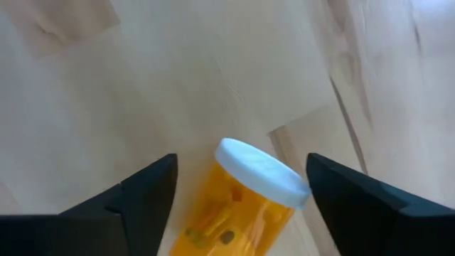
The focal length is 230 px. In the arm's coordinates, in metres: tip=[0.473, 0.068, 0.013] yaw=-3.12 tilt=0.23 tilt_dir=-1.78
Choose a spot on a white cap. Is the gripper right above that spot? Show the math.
White cap: pixel (261, 173)
Spot straight below the gripper: (249, 167)
Gap right in the image ≈ 0.002 m
Gap up in the image ≈ 0.002 m
Image right, in the arm's axes = (cos(yaw), sin(yaw)) = (cos(-3.12), sin(-3.12)) = (-1.000, -0.022)
Image up, in the arm's axes = (-sin(yaw), cos(yaw)) = (0.022, -1.000)
Move = gap right × image right + gap up × image up = 0.002 × (-1.000, -0.022) + 0.002 × (0.022, -1.000) = (-0.002, -0.002) m
Target = tip + move = (0.473, 0.068) + (-0.002, -0.002) = (0.471, 0.066) m
Distance to move = √((-0.002)² + (-0.002)²) = 0.003 m
Lined up (within 0.02 m)? 0.003 < 0.02, so yes
